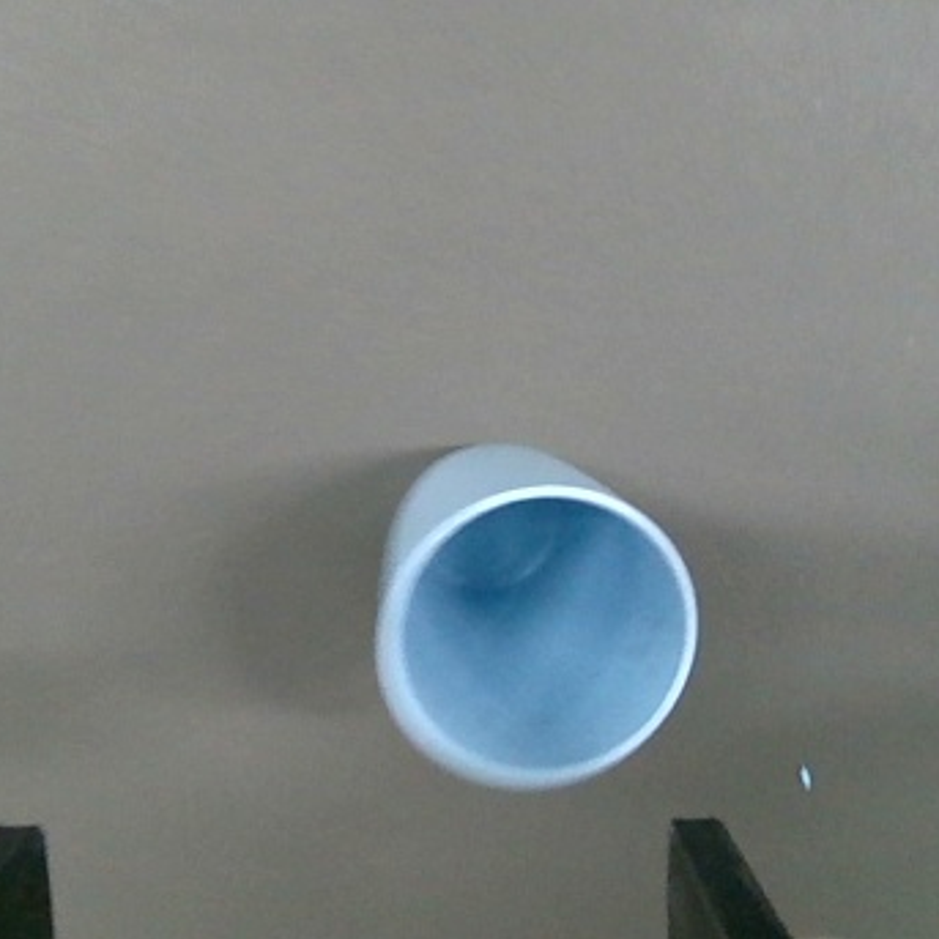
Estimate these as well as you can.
distance from fingertips to the cup seen at [532, 631] (cm):
17.9
